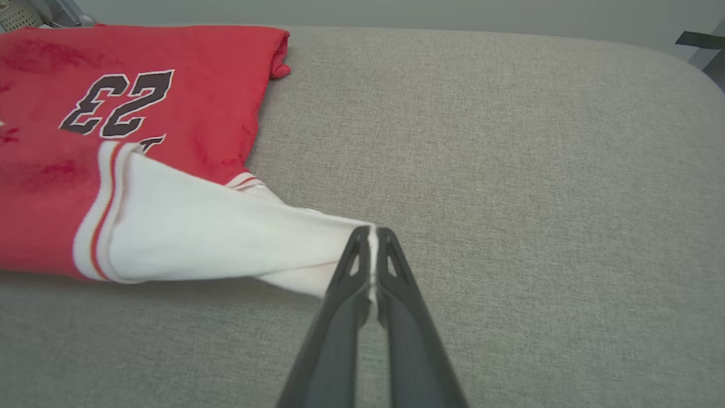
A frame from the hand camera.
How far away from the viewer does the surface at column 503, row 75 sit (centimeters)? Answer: About 26.4 cm
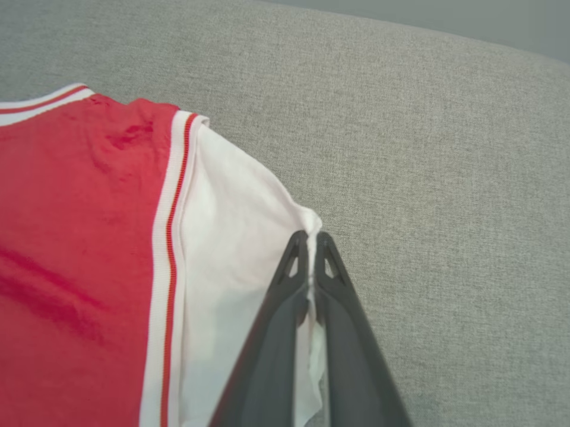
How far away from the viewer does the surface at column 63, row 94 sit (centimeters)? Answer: About 17.9 cm
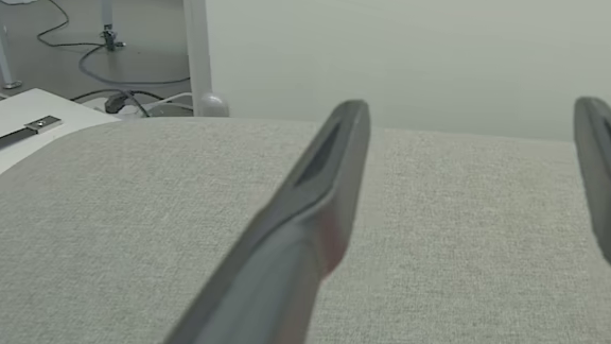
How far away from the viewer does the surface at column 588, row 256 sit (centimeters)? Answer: About 31.4 cm
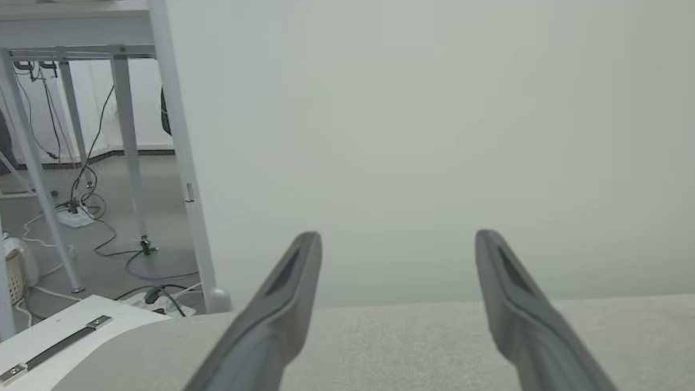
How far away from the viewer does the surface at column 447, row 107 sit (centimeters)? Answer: About 59.4 cm
